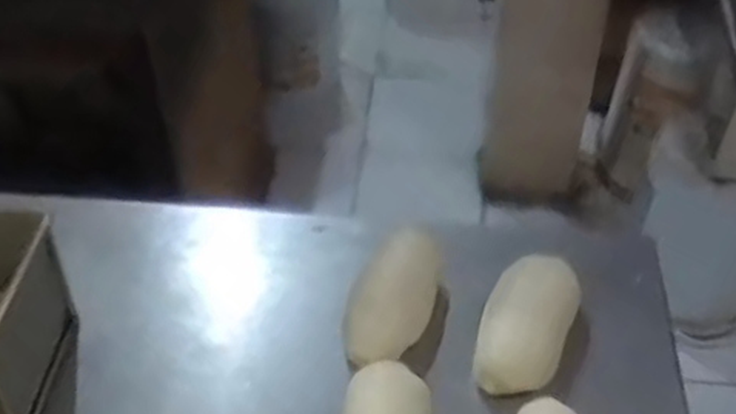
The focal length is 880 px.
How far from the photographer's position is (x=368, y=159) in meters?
2.007

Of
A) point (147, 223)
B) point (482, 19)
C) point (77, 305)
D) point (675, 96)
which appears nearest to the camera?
point (77, 305)

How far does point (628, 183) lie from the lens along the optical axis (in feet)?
7.233

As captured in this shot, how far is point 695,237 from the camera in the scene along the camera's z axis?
69.95 inches

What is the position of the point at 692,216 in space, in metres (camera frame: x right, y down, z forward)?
(0.648, 0.018, 1.763)

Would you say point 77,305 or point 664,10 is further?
point 664,10

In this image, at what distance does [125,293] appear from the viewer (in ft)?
2.615

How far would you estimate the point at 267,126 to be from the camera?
88.61 inches

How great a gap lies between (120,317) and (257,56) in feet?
4.766

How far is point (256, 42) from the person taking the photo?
7.057 ft

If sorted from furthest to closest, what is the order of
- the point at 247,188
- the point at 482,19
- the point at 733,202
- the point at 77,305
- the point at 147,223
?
the point at 482,19 > the point at 247,188 > the point at 733,202 > the point at 147,223 > the point at 77,305

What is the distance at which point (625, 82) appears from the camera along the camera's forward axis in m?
2.015

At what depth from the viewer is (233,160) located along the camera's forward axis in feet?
7.137

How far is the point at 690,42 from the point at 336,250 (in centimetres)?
182.2

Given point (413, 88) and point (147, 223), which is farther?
point (413, 88)

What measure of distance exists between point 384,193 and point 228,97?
17.76 inches

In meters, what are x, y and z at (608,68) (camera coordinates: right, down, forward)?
(0.548, -0.315, 2.003)

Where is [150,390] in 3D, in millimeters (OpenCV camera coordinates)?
(-181, 152, 733)

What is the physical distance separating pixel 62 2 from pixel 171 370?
0.723m

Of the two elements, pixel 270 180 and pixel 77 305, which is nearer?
pixel 77 305

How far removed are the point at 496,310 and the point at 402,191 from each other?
1.306 meters

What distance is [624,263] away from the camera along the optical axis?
2.766 feet

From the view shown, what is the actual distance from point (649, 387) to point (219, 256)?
0.400 metres
